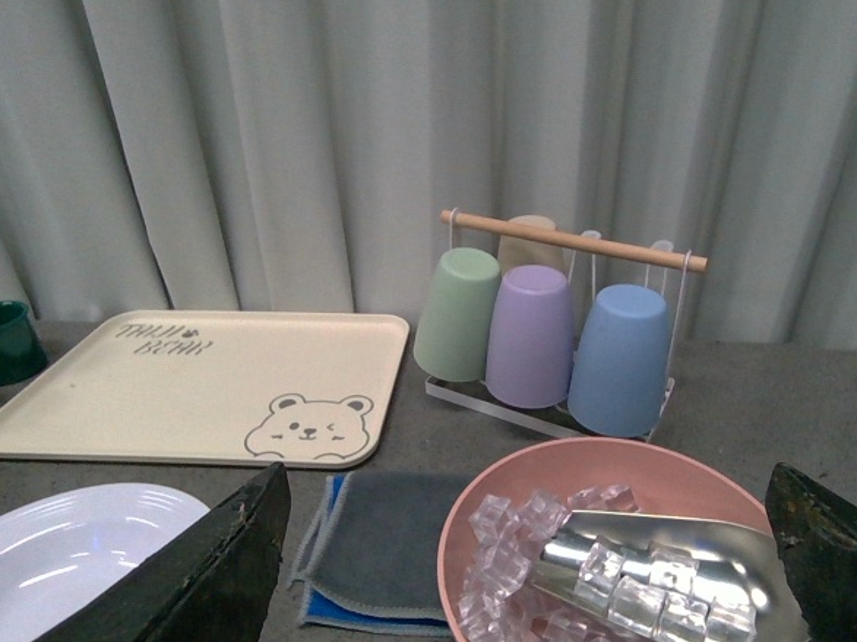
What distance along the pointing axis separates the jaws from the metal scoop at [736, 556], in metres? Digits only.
0.137
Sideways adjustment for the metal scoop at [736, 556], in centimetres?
13.5 right
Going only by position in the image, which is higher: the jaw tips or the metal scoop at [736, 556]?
the jaw tips
